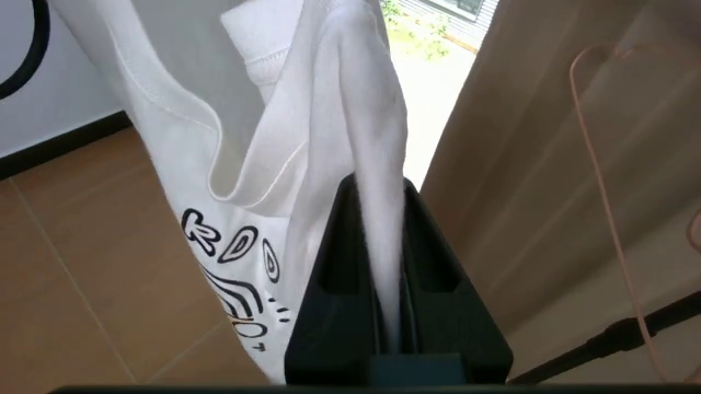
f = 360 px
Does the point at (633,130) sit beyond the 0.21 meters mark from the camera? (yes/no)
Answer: yes
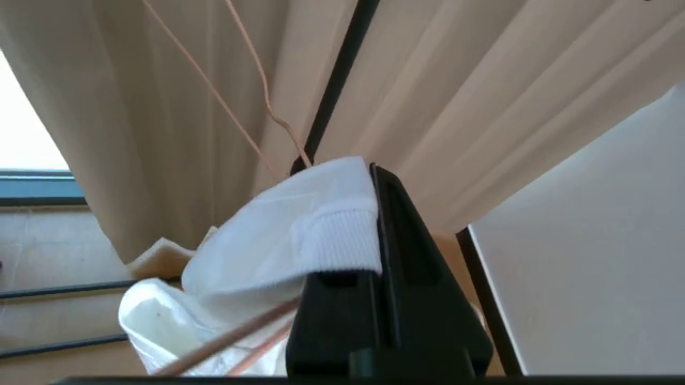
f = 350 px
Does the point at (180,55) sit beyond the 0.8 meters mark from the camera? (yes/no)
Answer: no
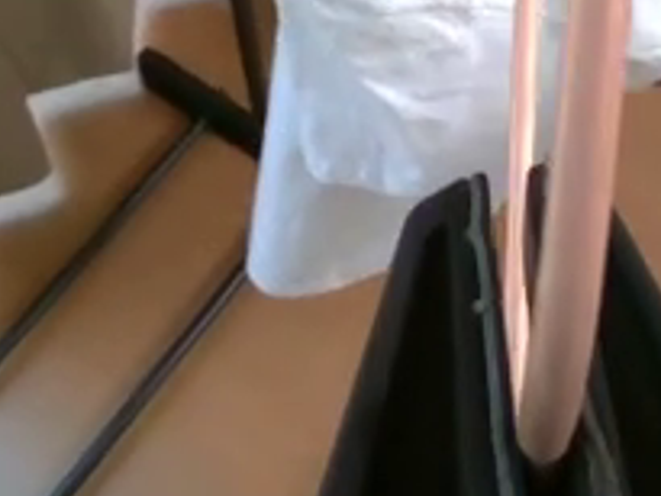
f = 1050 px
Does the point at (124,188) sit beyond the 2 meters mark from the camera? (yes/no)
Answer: no
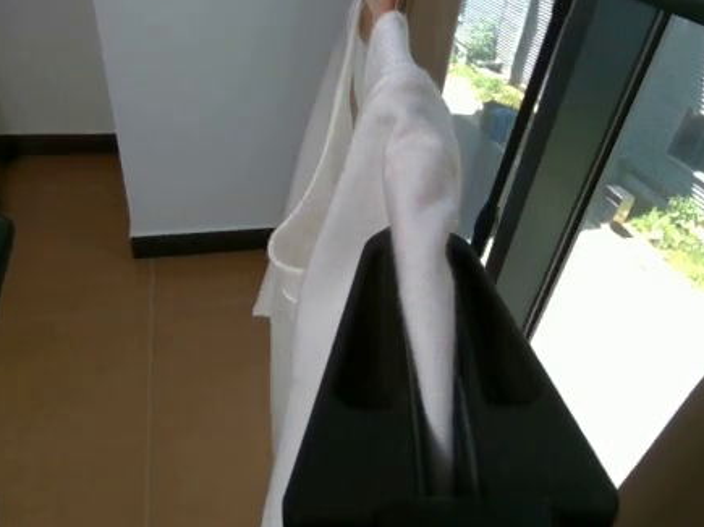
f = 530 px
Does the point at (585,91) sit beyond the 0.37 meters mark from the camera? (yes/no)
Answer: yes
